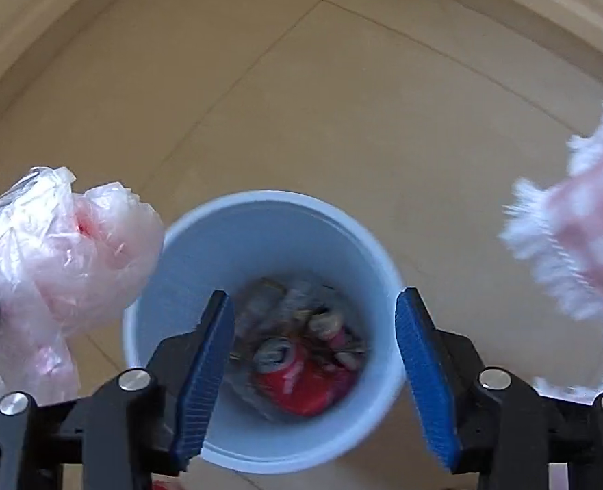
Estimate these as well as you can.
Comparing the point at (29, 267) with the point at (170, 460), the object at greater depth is the point at (29, 267).
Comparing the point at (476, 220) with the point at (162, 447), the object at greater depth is the point at (476, 220).
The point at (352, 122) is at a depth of 69.3 cm.
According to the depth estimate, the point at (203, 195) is 67.9 cm from the camera.
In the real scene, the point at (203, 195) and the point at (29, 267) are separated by 57.8 cm, point to point.
